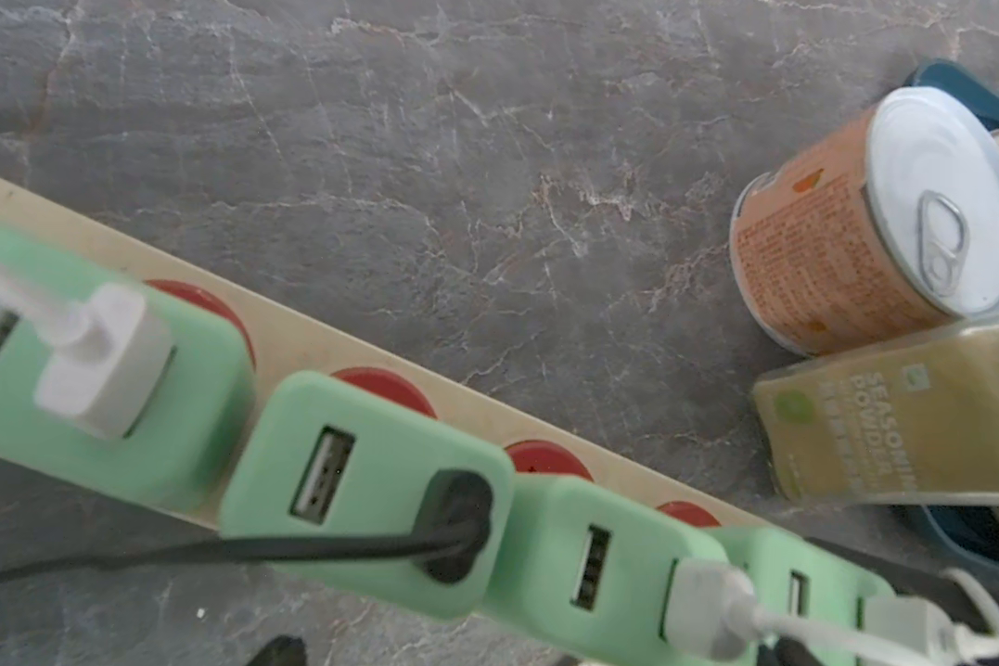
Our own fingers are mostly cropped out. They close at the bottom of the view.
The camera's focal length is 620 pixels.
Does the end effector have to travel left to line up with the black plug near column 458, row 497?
Yes
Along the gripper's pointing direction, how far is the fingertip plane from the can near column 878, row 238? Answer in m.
Roughly 0.111 m
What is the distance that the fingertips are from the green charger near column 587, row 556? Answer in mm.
Roughly 18 mm
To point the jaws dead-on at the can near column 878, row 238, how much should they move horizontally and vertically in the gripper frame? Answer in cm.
Right by 10.2 cm; up by 2.1 cm
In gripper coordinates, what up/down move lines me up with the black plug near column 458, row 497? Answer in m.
Up by 0.023 m
